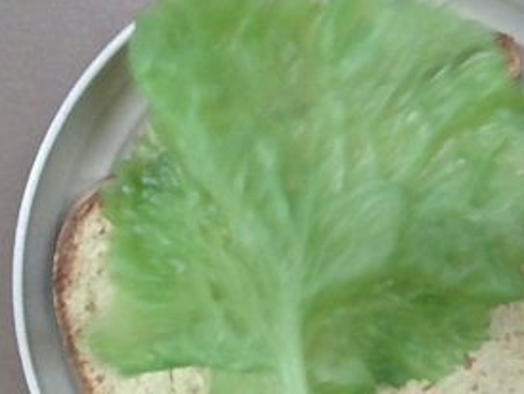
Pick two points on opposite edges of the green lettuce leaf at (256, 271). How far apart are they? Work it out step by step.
Real size ≈ 10.7 cm
Edges: (102, 194), (452, 369)
Apparent size = sqrt((452 - 102)^2 + (369 - 194)^2) = 391 px
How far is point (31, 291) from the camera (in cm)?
21.2
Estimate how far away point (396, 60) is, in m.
0.18
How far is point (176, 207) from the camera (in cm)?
18.9
